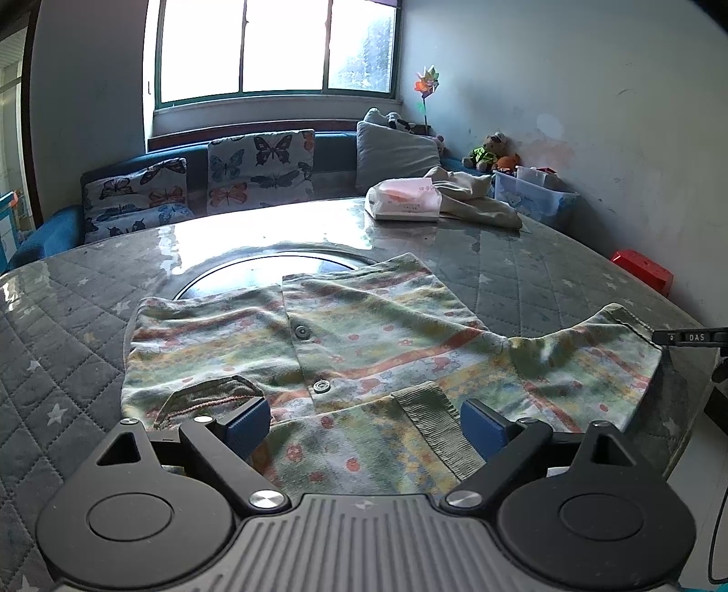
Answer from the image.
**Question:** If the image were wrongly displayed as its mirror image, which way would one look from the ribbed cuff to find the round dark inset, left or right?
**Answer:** Right

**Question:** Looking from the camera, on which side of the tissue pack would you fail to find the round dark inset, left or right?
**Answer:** Right

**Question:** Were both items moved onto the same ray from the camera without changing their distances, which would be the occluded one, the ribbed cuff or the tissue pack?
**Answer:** The tissue pack

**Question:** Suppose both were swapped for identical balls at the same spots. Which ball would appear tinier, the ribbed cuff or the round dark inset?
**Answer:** The round dark inset

